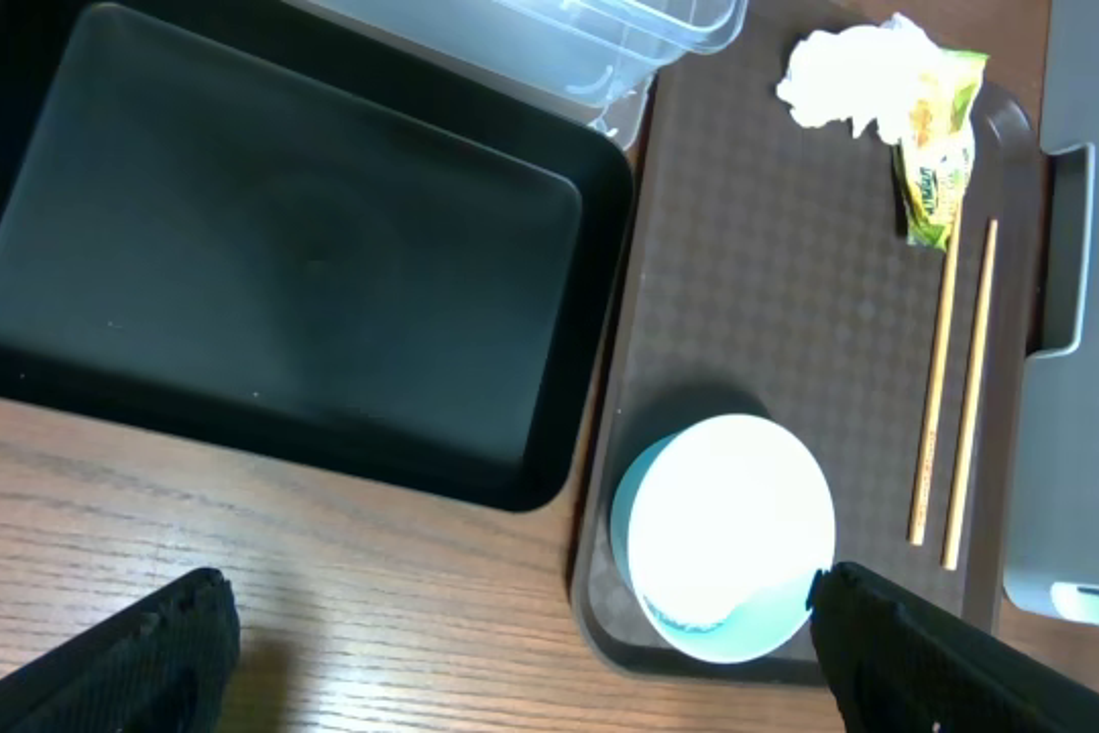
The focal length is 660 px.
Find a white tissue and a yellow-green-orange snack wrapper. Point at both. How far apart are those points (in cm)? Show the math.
White tissue: at (855, 68), depth ≈ 39.0 cm
Yellow-green-orange snack wrapper: at (937, 145), depth ≈ 42.7 cm
Offset across the image ≈ 7.9 cm
Depth offset = 42.7 − 39.0 = 3.7 cm
Total distance = √(offset across the image² + depth offset²) = √(7.9² + 3.7²) = 8.7 cm
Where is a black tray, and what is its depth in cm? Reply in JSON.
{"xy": [259, 245], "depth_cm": 30.4}
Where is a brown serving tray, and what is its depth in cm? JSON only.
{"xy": [784, 292], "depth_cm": 39.7}
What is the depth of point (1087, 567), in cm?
39.7
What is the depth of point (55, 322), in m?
0.276
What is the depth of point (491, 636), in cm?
32.6
